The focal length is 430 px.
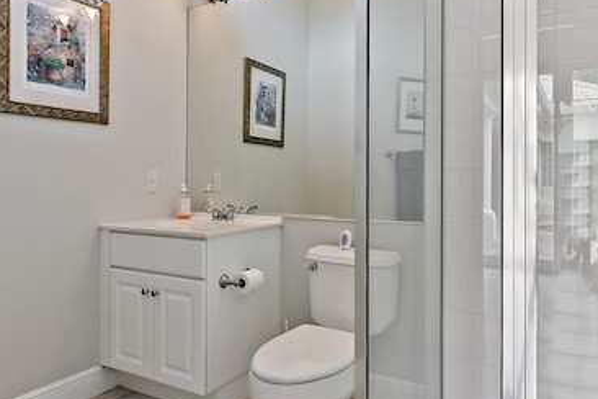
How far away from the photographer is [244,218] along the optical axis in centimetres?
239

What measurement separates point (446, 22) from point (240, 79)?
1256 millimetres

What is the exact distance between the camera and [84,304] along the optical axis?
2262 mm

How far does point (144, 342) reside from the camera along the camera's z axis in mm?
2121

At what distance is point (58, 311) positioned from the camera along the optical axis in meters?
2.17

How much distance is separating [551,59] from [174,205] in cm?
210

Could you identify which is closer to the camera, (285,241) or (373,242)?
(373,242)

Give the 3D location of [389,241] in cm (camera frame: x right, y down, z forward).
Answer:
(28, 12, 128)

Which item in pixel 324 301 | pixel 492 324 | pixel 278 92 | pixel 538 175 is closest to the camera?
pixel 538 175

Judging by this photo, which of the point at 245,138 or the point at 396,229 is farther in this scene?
the point at 245,138

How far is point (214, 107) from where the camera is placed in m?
2.54

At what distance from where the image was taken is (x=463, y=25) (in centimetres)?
140

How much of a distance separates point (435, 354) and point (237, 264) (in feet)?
3.09

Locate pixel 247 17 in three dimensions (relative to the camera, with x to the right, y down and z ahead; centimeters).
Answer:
(-26, -100, 240)

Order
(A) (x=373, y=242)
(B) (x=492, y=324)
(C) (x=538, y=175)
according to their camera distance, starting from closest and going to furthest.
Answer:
1. (C) (x=538, y=175)
2. (A) (x=373, y=242)
3. (B) (x=492, y=324)

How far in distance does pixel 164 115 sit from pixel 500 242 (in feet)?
6.63

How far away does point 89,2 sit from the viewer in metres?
2.18

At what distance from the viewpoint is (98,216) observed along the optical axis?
2.28m

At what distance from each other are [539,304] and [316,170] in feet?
4.17

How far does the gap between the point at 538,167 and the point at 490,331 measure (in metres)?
0.70

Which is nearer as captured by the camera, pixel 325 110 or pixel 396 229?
pixel 396 229

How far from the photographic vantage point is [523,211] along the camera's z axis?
967mm

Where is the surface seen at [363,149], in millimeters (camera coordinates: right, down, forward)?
(178, -134, 1137)
